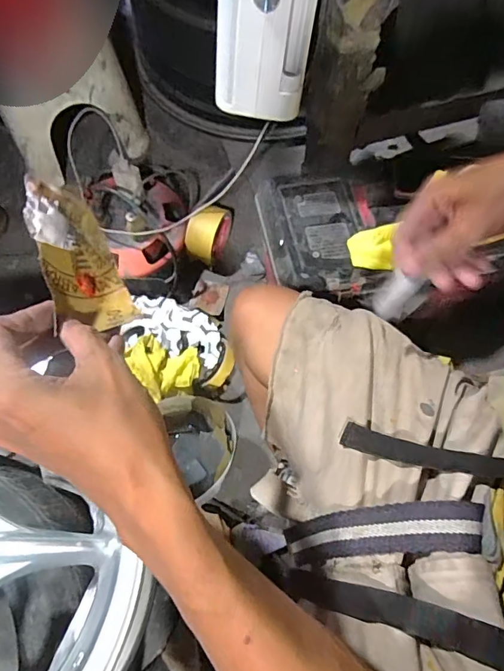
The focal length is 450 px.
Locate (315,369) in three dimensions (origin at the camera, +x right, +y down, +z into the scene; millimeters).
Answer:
(67, 41, 478)

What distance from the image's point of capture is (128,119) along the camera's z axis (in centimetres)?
88.6

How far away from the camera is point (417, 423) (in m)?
0.41

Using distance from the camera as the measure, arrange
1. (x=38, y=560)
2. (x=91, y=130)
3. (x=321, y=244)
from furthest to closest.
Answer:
(x=91, y=130) → (x=321, y=244) → (x=38, y=560)

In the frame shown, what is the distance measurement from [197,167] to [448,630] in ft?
2.86

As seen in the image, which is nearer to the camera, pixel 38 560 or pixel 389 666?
pixel 389 666

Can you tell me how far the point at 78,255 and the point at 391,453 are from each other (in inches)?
11.79

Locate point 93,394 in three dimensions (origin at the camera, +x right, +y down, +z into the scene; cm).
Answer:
(-8.1, 3.2, 22.8)

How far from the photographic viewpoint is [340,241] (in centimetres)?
63.2

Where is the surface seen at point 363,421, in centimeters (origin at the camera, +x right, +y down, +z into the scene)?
(10.9, 8.8, 43.4)

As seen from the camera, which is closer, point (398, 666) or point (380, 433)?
point (398, 666)

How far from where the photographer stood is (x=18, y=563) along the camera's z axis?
0.34m

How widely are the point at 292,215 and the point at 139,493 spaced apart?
1.667ft

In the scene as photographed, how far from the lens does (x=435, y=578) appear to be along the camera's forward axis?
0.31 m

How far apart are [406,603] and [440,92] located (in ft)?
3.80

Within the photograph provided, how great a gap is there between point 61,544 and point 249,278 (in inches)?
22.68

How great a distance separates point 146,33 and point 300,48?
50.7 cm

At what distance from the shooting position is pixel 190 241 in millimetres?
794

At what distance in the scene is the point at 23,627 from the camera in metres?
0.47

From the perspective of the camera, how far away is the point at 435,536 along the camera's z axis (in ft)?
1.06

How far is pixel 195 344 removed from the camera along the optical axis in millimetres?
734

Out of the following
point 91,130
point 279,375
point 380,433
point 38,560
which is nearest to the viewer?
point 38,560

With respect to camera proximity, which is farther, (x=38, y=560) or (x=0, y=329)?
(x=38, y=560)
